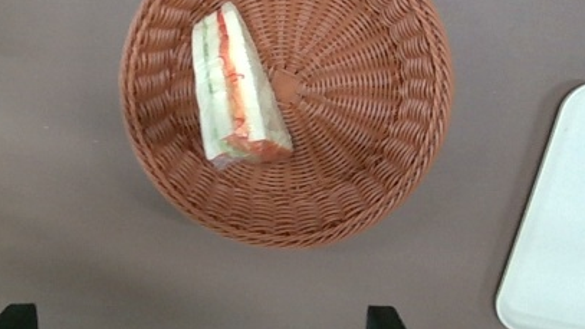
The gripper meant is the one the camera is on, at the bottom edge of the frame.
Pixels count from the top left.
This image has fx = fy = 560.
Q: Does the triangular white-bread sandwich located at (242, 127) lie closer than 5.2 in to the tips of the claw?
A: No
